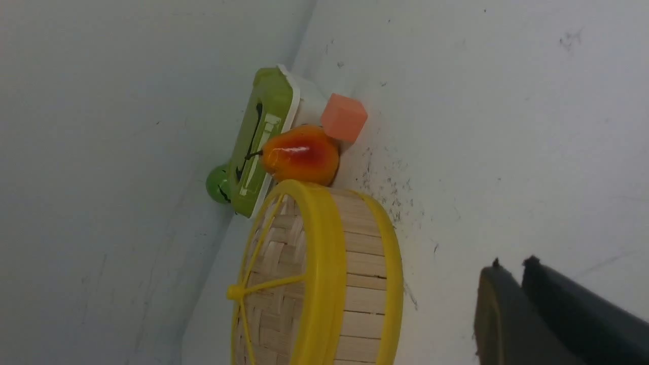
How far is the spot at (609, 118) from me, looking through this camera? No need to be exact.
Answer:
0.23 metres
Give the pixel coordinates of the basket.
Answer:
(362, 294)
